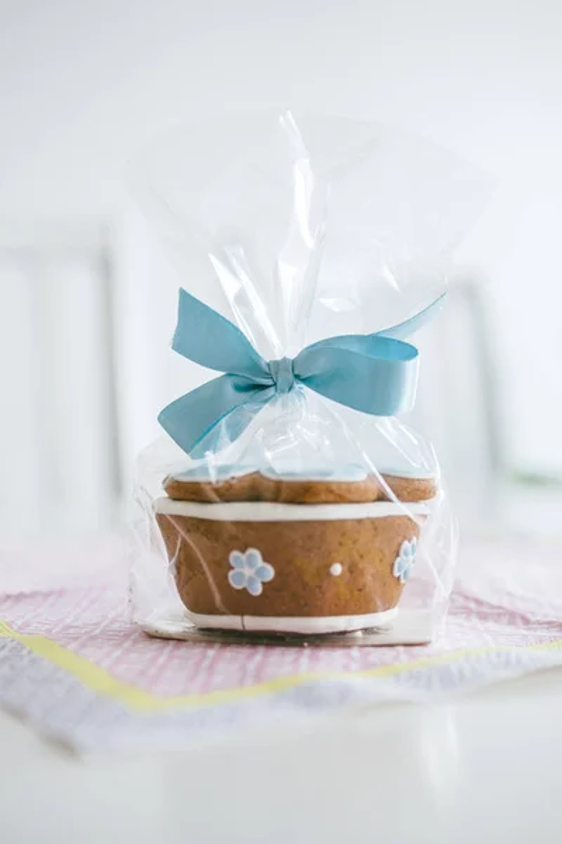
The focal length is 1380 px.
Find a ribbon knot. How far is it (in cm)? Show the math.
Position in the image: (260, 380)
Edge pixels: (162, 411), (417, 360)
Span in pixels = √((417 − 162)² + (411 − 360)²) = 260 px
Actual span ≈ 9.9 cm
Depth = focal length × actual span ÷ span in pixels = 1380 × 9.9 ÷ 260 = 52.5 cm
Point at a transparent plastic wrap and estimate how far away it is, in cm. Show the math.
Position in the image: (301, 383)
Edge pixels: (284, 632), (314, 121)
Span in pixels = √((314 − 284)² + (632 − 121)²) = 512 px
Actual span ≈ 19.6 cm
Depth = focal length × actual span ÷ span in pixels = 1380 × 19.6 ÷ 512 = 52.8 cm
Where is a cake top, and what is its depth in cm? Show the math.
Position in the image: (295, 484)
Edge pixels: (163, 484), (436, 487)
Span in pixels = √((436 − 163)² + (487 − 484)²) = 273 px
Actual span ≈ 9.7 cm
Depth = focal length × actual span ÷ span in pixels = 1380 × 9.7 ÷ 273 = 49.0 cm
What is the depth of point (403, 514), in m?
0.501
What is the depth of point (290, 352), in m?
0.536
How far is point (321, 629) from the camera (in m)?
0.489
